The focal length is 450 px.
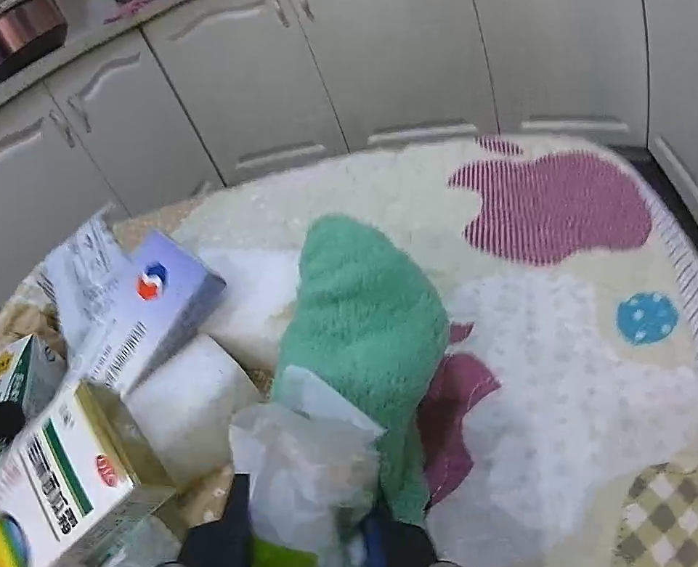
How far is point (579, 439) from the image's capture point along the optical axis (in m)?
0.14

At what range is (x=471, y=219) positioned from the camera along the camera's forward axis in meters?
0.26

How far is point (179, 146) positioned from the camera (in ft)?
4.23

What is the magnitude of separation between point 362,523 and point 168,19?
1.41 m

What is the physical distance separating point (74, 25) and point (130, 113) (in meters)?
0.71

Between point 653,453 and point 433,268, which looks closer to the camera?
point 653,453

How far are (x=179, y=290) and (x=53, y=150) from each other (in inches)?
36.02

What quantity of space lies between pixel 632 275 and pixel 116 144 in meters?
1.17

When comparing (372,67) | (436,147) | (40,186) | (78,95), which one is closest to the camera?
(436,147)

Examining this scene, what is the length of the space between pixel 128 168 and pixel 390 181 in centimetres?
99.5

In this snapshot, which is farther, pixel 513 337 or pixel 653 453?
pixel 513 337

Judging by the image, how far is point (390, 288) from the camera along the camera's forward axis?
15.7cm

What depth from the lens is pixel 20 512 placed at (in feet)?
0.41

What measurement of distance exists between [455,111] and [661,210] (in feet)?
3.58

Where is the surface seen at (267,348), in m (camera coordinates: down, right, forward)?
(0.027, -0.034, 0.185)

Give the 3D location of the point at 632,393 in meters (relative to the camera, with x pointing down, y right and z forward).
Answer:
(0.037, 0.114, 0.149)

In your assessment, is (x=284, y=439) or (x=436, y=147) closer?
(x=284, y=439)

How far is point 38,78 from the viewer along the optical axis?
758 mm

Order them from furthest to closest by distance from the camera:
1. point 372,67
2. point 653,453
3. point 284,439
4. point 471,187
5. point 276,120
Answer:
point 276,120, point 372,67, point 471,187, point 653,453, point 284,439

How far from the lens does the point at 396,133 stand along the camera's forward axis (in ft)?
4.24

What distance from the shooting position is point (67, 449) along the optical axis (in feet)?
0.44

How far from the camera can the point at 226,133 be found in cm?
137.4

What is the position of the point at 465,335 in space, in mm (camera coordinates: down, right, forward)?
(21, 52, 193)
